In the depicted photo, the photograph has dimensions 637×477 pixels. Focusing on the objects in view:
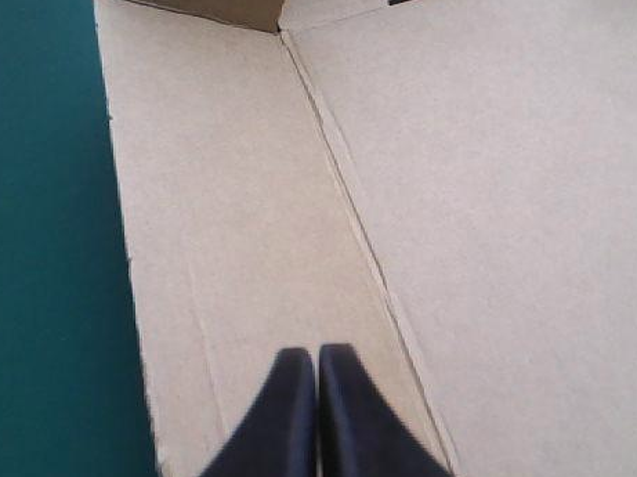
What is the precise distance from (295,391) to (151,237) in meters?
0.151

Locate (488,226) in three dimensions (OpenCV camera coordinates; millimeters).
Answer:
(71, -5, 288)

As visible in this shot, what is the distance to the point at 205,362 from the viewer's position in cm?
21.7

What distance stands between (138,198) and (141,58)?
7.9 centimetres

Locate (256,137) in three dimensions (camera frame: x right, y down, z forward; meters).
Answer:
(-0.028, -0.046, 0.306)

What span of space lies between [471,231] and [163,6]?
17.6 cm

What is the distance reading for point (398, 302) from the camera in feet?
0.897

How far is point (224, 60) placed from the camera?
12.81 inches

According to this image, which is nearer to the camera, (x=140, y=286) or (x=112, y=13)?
(x=140, y=286)

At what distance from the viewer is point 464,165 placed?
306mm

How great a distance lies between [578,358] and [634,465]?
3.9 cm

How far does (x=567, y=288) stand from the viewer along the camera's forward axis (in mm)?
269

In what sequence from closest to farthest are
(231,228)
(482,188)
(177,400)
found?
(177,400)
(231,228)
(482,188)

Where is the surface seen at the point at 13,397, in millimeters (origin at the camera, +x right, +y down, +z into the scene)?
(-119, 62, 268)

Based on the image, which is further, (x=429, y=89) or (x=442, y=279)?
(x=429, y=89)

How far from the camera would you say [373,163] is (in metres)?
0.312

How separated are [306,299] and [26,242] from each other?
0.137m

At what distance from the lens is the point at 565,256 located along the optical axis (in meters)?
0.277

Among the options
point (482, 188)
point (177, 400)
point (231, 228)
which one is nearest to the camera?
point (177, 400)

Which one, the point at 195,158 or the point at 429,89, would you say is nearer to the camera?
the point at 195,158

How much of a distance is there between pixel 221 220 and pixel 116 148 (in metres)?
0.047

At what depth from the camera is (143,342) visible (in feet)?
0.691

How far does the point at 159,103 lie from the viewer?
281 mm
